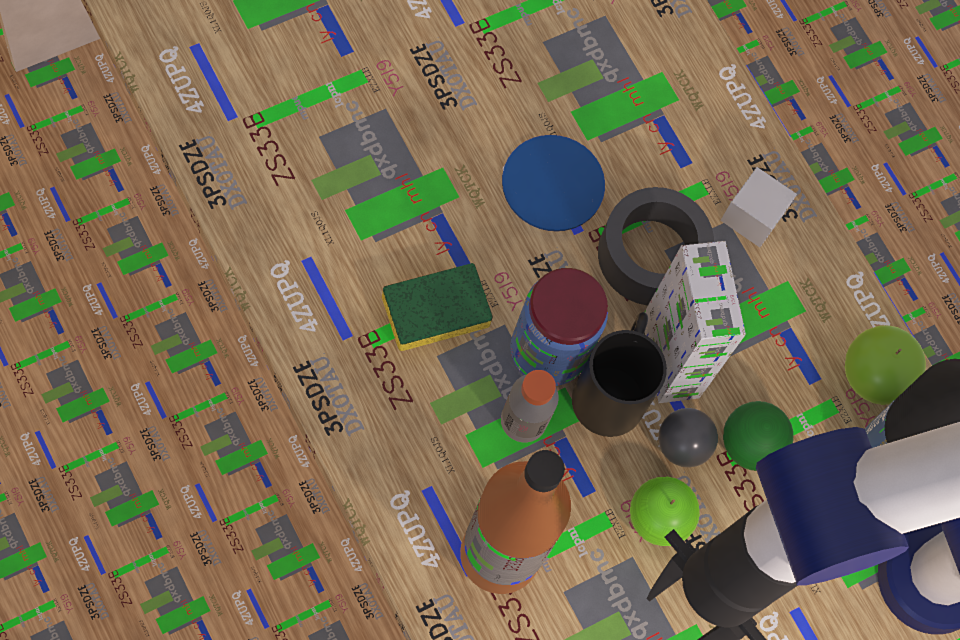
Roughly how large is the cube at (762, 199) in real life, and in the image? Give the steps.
Physical size ≈ 6.5 cm
Endpoints: (739, 233), (776, 180)
Size in pixels = √((776 - 739)² + (233 - 180)²) = 65 px
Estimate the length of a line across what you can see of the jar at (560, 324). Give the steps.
Physical size ≈ 7.5 cm
Endpoints: (521, 310), (598, 339)
Size in pixels = √((598 - 521)² + (339 - 310)²) = 82 px
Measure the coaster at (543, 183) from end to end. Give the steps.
Physical size ≈ 10.4 cm
Endpoints: (502, 183), (604, 183)
Size in pixels = 604 - 502 = 102 px
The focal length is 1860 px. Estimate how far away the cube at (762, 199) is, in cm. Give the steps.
Depth = focal length × physical size / size in pixels = 1860 × 6.5 / 65 = 186.0 cm
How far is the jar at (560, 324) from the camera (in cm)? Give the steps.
Depth = focal length × physical size / size in pixels = 1860 × 7.5 / 82 = 170.1 cm
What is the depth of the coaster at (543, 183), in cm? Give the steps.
Depth = focal length × physical size / size in pixels = 1860 × 10.4 / 102 = 189.6 cm
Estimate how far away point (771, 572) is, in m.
1.331
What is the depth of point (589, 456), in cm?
178.7
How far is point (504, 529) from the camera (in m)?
1.549
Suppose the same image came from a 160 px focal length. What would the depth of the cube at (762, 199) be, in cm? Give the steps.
Depth = focal length × physical size / size in pixels = 160 × 6.5 / 65 = 16.0 cm
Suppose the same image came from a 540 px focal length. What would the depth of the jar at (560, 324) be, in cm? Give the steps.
Depth = focal length × physical size / size in pixels = 540 × 7.5 / 82 = 49.4 cm
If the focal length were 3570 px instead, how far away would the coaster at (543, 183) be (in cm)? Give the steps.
Depth = focal length × physical size / size in pixels = 3570 × 10.4 / 102 = 364.0 cm
